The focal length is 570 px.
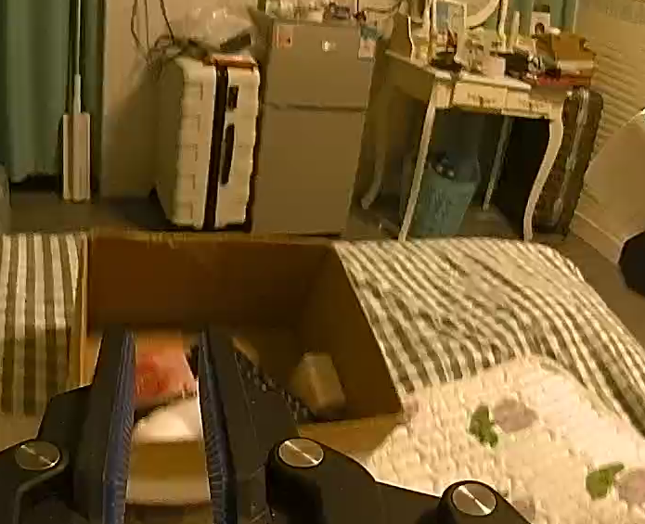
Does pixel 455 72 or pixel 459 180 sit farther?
pixel 459 180

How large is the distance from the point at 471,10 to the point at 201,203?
1.438 metres

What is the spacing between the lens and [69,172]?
2.104 m

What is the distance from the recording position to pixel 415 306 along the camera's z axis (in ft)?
2.099

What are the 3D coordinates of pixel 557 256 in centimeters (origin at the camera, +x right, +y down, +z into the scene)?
(36.1, 0.0, 81.9)

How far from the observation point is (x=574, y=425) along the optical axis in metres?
0.519

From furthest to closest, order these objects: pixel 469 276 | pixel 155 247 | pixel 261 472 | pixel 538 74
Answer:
pixel 538 74 → pixel 469 276 → pixel 155 247 → pixel 261 472

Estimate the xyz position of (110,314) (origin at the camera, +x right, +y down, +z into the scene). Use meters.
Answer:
(-0.182, 0.048, 0.474)

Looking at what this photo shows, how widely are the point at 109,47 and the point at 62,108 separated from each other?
31.6cm

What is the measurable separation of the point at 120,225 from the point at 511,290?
168.7cm

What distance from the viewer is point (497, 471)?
1.525 ft

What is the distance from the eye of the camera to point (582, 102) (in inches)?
89.30

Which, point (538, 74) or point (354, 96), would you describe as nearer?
point (354, 96)

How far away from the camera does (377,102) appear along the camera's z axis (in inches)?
90.90

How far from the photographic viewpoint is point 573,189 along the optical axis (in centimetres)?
249.0

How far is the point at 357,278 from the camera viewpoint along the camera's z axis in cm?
66.2

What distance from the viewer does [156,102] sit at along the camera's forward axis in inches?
82.11

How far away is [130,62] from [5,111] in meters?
0.536

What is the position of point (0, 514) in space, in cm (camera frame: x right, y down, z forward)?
(-3.6, 3.2, 5.7)

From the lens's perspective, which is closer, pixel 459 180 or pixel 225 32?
pixel 225 32

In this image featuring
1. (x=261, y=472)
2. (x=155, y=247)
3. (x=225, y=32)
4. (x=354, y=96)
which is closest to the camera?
(x=261, y=472)

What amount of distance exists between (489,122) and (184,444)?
2.521 metres

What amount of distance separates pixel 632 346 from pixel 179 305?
0.552 m
